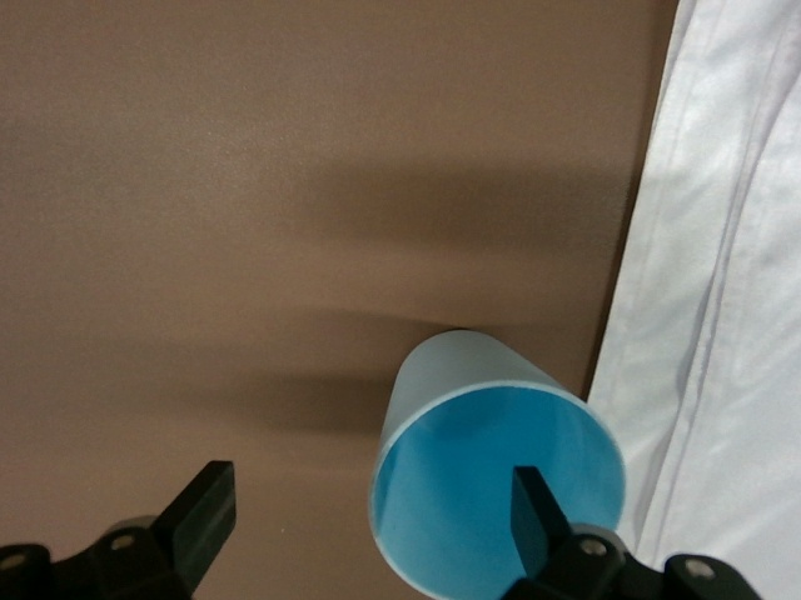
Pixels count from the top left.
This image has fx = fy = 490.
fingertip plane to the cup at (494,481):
33 mm.
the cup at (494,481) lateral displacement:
Right by 47 mm.
